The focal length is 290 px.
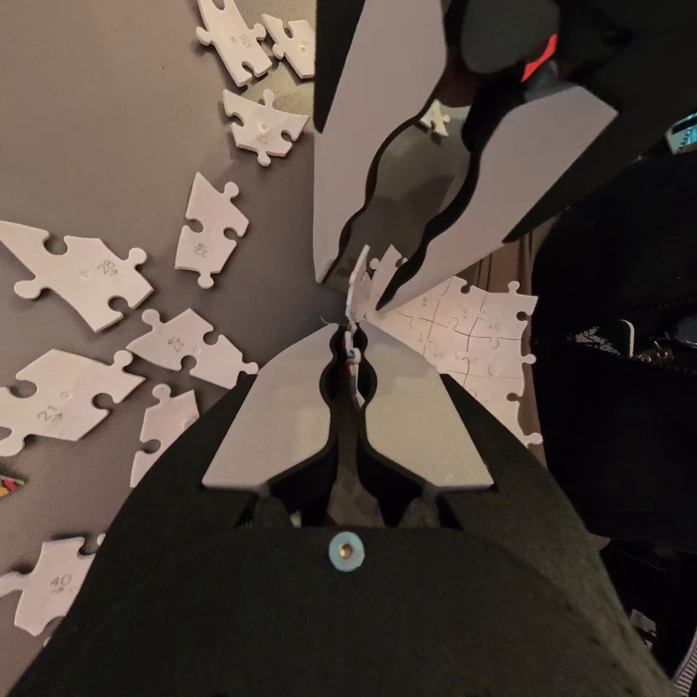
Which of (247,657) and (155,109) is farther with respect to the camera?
(155,109)

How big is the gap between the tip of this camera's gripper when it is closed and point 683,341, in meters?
0.24

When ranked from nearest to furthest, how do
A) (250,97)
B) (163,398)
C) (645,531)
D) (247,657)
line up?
(247,657), (163,398), (250,97), (645,531)

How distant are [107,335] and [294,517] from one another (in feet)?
0.35

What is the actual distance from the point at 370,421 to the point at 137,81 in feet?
0.50

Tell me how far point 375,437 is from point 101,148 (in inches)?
5.41

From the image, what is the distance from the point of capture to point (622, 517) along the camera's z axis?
232 mm

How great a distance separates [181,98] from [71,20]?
0.04 m

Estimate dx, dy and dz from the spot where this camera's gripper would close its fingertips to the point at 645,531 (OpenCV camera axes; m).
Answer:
(0.228, 0.150, 0.082)

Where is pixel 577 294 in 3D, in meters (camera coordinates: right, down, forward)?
(0.196, -0.046, 0.250)

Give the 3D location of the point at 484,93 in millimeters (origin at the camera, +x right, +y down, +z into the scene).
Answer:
(47, -88, 100)

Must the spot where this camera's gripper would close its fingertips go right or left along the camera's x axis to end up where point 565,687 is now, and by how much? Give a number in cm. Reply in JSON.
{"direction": "right", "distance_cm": 2.7}

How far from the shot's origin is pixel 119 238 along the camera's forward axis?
107 mm

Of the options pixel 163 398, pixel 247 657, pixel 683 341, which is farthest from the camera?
pixel 683 341

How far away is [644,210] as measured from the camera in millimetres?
233

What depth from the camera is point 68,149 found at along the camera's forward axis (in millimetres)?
100

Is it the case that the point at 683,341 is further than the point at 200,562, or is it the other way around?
the point at 683,341

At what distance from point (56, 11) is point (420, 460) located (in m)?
0.18

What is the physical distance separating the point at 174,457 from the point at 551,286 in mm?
321

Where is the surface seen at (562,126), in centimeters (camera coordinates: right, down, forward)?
(5.8, -6.0, 7.9)

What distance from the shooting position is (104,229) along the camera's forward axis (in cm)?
10.5

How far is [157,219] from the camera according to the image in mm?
113

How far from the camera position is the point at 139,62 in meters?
0.11

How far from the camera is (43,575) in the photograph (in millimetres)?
91

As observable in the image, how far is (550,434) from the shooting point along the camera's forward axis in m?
0.27

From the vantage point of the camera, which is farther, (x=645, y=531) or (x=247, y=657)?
(x=645, y=531)

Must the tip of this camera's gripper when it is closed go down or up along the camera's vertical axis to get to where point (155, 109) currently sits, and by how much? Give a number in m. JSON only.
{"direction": "up", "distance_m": 0.084}
